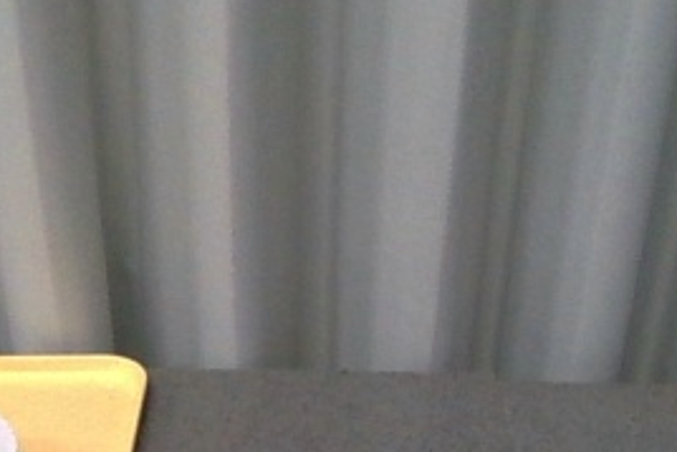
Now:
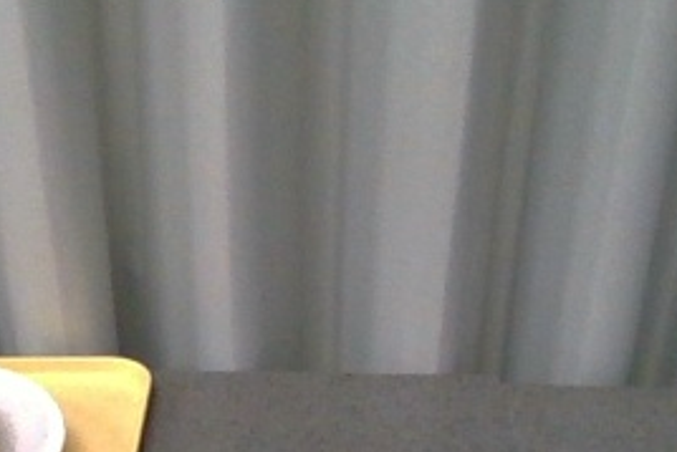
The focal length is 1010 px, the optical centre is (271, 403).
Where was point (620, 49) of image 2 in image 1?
[614, 45]
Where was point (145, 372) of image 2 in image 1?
[140, 370]
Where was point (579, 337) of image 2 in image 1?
[575, 334]
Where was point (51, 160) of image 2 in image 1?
[46, 158]
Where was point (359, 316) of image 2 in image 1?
[355, 314]
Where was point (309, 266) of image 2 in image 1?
[305, 264]
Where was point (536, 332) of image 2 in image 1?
[532, 329]
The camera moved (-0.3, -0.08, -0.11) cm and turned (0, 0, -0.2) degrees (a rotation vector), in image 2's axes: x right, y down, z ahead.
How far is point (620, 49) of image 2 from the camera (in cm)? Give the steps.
Same point in image 1: (614, 45)
Lens distortion: small
Without the rotation = (614, 45) rotated by (0, 0, 0.2) degrees = (615, 46)
Disparity in x = 615 - 620 = -5 px, too small to triangulate
Depth by eye ≈ 61.2 cm
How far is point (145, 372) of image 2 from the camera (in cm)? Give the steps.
Same point in image 1: (140, 370)
Lens distortion: small
Without the rotation = (140, 370) rotated by (0, 0, 0.2) degrees = (140, 370)
Disparity in x = 140 - 145 = -5 px, too small to triangulate
Depth by eye ≈ 69.7 cm
